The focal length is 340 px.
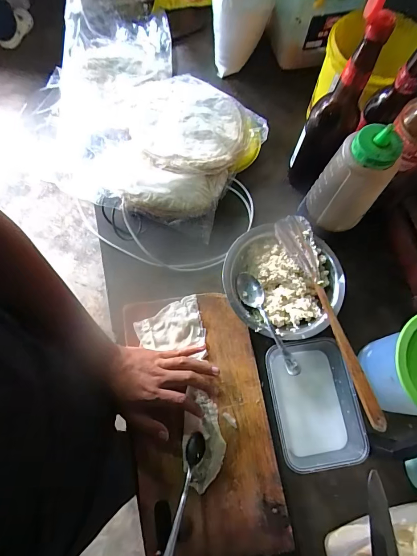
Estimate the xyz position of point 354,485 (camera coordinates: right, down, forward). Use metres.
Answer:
(0.208, 0.295, 0.481)

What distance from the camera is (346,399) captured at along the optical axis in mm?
501

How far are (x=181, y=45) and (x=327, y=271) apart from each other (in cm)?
59.5

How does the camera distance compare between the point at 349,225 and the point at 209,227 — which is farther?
the point at 209,227

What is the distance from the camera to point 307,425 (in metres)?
0.506

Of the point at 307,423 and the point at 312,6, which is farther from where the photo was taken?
the point at 312,6

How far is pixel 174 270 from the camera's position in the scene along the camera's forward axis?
58.5 cm

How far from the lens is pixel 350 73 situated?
43.5 cm

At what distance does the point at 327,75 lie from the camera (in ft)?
1.935

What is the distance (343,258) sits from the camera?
22.97 inches

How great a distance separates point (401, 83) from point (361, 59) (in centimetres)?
8.9

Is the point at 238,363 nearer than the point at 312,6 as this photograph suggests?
Yes

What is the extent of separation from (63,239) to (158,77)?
3.250 feet

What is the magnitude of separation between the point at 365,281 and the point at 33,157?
1.537 meters

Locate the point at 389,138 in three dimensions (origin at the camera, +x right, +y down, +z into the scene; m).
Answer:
(0.215, -0.166, 0.403)

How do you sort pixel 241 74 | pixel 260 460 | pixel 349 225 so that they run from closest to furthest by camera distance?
1. pixel 260 460
2. pixel 349 225
3. pixel 241 74

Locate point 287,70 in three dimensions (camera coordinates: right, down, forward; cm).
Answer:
(16.3, -42.8, 69.8)

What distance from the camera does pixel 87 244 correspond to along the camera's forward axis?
1464 mm

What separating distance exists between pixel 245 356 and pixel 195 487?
18.9 centimetres

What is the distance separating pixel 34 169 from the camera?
1.539 metres

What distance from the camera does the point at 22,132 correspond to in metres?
1.581

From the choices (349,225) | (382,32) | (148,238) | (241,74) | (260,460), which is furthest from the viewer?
(241,74)

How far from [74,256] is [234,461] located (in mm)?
1209
